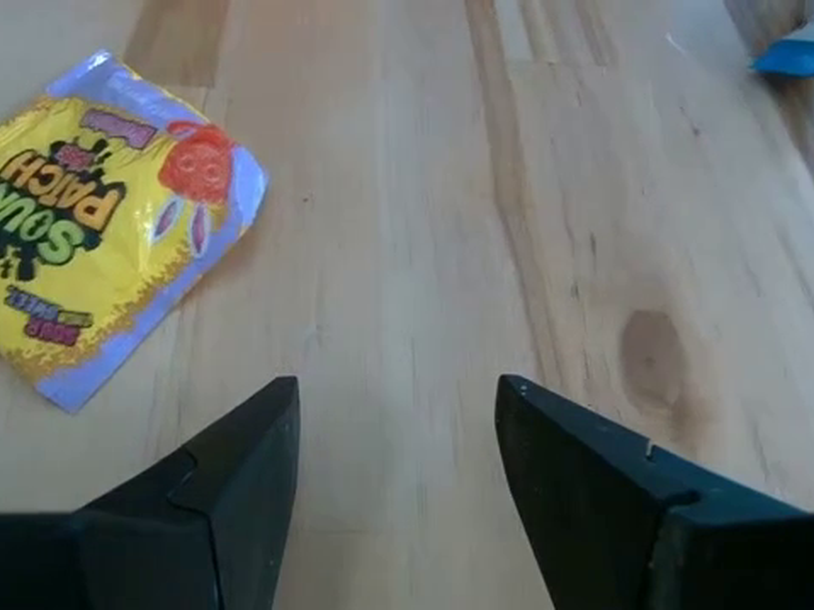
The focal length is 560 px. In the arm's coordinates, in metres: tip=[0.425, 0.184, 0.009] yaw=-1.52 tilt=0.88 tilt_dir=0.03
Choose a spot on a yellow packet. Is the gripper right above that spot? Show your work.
Yellow packet: pixel (73, 221)
Spot straight below the gripper: (400, 423)
Error right in the picture ≈ -0.075 m
Error up in the picture ≈ 0.041 m
Picture right, in the arm's axes = (cos(yaw), sin(yaw)) = (cos(-1.52), sin(-1.52)) = (0.051, -0.999)
Picture up, in the arm's axes = (-sin(yaw), cos(yaw)) = (0.999, 0.051)
Move = error right × picture right + error up × picture up = -0.075 × (0.051, -0.999) + 0.041 × (0.999, 0.051) = (0.037, 0.077) m
Goal = tip + move = (0.425, 0.184) + (0.037, 0.077) = (0.462, 0.261) m
Distance to move = √(0.037² + 0.077²) = 0.085 m
Lined up (within 0.02 m)? 0.085 ≥ 0.02, so no
